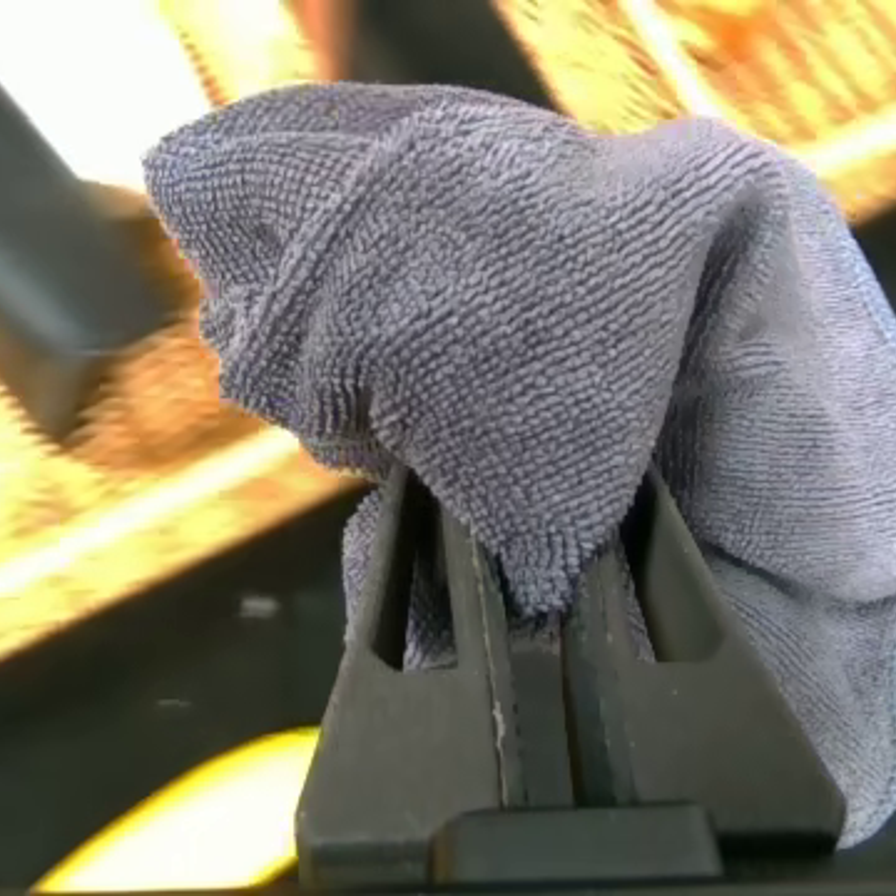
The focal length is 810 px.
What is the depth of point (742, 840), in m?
0.064
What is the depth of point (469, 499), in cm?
8.9
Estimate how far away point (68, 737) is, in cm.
24.3
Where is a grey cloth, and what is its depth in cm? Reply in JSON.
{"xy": [533, 302], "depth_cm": 8.4}
